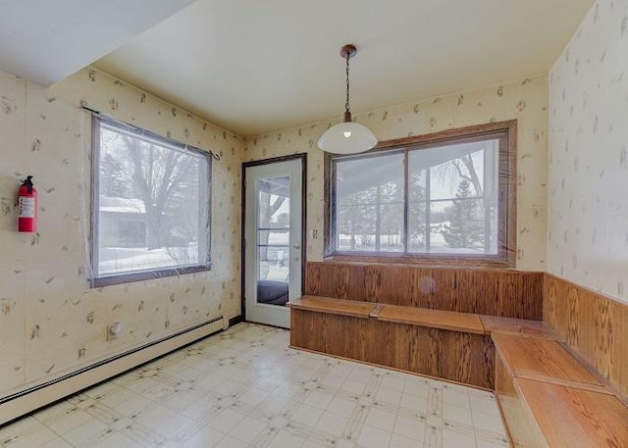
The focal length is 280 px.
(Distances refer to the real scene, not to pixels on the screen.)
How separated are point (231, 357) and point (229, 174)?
211 cm

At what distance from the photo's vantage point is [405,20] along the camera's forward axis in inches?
67.2

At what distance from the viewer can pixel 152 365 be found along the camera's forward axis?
8.23ft

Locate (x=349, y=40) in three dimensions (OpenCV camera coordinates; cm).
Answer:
(24, -123, 188)

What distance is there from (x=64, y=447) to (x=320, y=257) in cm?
238

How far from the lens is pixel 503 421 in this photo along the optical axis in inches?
69.6

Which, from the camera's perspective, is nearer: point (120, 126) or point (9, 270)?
point (9, 270)

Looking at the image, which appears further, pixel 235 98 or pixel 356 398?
pixel 235 98

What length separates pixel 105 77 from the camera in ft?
7.38

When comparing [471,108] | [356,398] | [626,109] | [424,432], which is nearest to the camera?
[626,109]

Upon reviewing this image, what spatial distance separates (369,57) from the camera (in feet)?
6.79

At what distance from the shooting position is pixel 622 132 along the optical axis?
134 cm

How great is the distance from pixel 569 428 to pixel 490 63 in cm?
232

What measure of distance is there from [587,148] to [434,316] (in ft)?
5.13

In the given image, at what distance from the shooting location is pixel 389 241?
9.55ft

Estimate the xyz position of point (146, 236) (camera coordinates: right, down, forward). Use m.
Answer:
(-1.52, 0.12, 2.56)

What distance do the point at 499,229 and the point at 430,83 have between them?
55.6 inches

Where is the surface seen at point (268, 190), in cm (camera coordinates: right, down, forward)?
(-58, -43, 361)

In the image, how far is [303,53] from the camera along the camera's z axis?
2025mm

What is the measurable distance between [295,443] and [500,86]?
311cm

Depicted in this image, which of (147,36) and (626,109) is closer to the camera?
(626,109)

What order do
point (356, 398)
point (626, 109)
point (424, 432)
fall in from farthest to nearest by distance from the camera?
point (356, 398) > point (424, 432) > point (626, 109)

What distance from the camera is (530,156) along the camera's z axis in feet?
7.68
